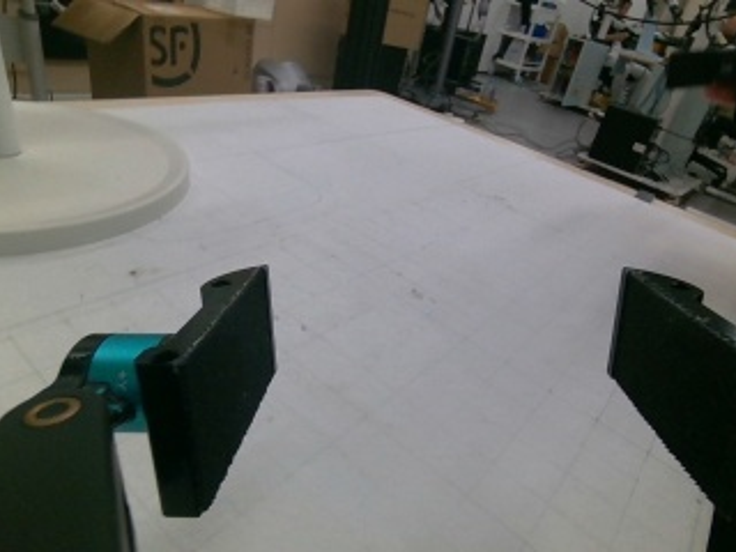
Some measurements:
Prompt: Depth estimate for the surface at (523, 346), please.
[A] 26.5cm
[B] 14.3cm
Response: A

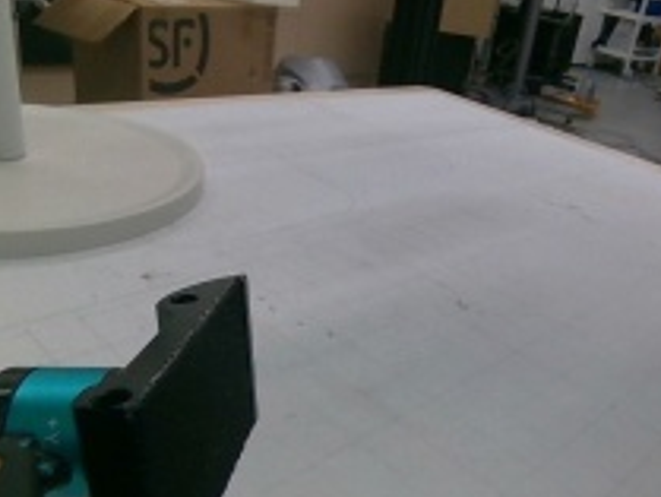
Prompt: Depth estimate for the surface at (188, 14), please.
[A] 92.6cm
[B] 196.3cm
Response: B

